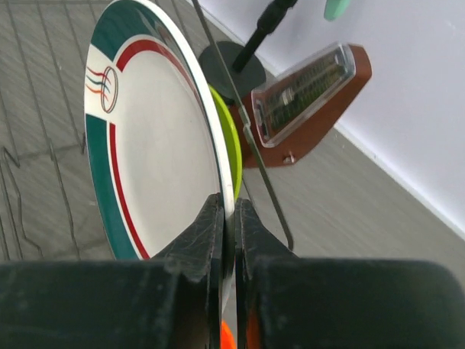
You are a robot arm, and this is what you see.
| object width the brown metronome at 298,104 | 3 in |
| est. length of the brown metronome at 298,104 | 6 in |
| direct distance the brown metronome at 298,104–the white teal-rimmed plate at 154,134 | 8 in |
